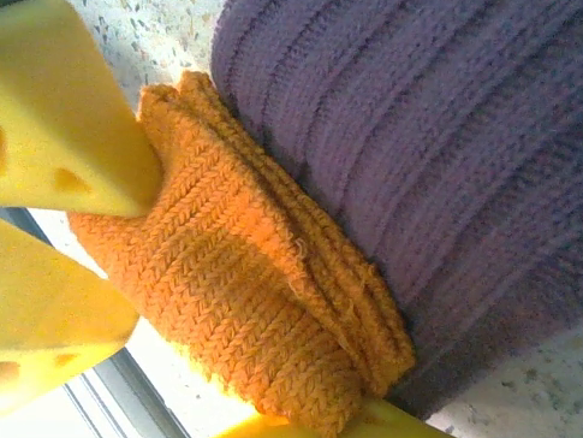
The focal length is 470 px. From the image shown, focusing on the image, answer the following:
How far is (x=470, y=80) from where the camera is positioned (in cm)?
6.5

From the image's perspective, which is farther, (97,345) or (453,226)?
(97,345)

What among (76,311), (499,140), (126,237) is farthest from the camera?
(76,311)

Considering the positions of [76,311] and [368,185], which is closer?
[368,185]

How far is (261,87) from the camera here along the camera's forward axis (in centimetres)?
8.6

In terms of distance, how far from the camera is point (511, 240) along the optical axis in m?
0.065

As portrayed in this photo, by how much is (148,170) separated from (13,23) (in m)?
0.030

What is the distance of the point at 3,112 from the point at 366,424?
0.239 ft

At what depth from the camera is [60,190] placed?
8.2 centimetres

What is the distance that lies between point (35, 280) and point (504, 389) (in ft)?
0.351

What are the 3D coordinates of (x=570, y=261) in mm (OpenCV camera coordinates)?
(39, 6, 62)

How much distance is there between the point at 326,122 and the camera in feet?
0.263

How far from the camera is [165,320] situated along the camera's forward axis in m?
0.086

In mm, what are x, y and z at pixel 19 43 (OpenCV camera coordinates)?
(-40, -26, 74)

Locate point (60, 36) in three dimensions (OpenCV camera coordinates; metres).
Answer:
(-0.039, -0.030, 0.083)

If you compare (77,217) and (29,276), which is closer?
(77,217)

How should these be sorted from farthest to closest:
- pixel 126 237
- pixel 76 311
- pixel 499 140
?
1. pixel 76 311
2. pixel 126 237
3. pixel 499 140

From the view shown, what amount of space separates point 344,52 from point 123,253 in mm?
54

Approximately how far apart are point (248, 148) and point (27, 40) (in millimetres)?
38

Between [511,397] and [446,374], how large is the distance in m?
0.015

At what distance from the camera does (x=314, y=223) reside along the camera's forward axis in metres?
0.085

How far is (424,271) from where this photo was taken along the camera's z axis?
2.97 inches

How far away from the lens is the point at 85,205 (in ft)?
0.279
